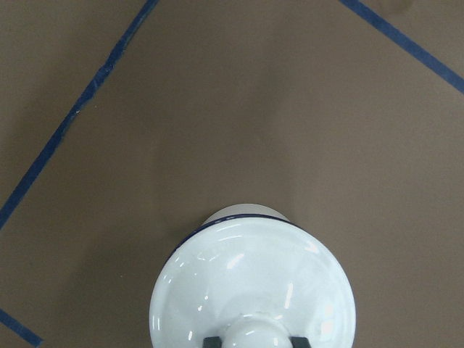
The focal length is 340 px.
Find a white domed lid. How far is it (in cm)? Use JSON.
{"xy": [254, 282], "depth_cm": 16.6}
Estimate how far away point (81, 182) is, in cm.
28.9
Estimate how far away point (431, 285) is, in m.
0.285
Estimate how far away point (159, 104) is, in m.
0.284
